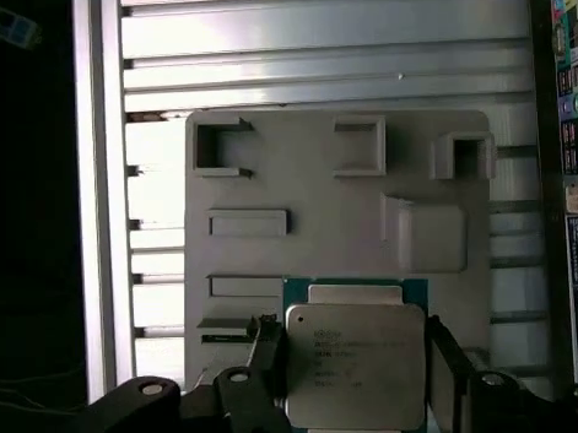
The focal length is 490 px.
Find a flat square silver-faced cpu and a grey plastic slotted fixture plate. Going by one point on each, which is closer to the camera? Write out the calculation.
Flat square silver-faced cpu: at (354, 363), depth ≈ 14.7 cm
Grey plastic slotted fixture plate: at (333, 199), depth ≈ 34.5 cm
Compare the depths: 14.7 < 34.5
Closer to the camera: flat square silver-faced cpu
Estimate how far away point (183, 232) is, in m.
0.35
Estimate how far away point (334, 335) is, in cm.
14.8
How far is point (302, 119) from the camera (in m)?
0.35
